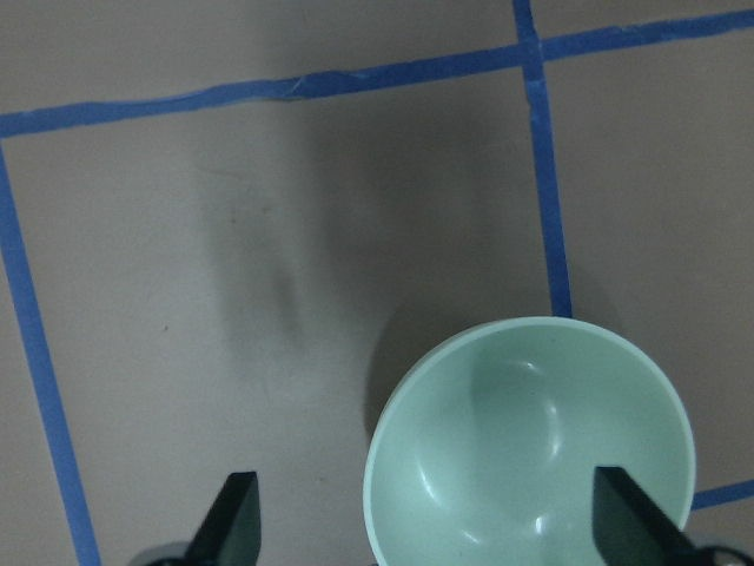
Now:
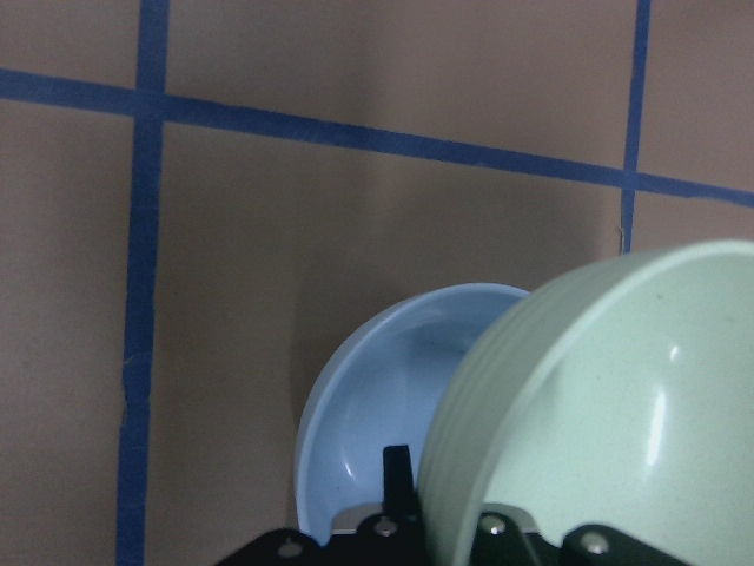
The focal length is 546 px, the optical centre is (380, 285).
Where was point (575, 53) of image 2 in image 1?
out of view
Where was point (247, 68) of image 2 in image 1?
out of view
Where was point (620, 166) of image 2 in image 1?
out of view
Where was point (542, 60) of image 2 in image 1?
out of view
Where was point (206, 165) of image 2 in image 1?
out of view
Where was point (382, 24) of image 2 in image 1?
out of view
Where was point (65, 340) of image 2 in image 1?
out of view
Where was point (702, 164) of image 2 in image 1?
out of view
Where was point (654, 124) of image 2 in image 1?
out of view
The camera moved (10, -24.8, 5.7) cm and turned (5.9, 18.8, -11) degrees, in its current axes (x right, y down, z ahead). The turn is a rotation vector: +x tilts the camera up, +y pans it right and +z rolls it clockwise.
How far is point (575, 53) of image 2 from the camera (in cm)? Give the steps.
Same point in image 1: out of view, so can't triangulate
Estimated depth ≈ 27.4 cm
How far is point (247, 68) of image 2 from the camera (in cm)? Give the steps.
Same point in image 1: out of view, so can't triangulate
Estimated depth ≈ 21.1 cm
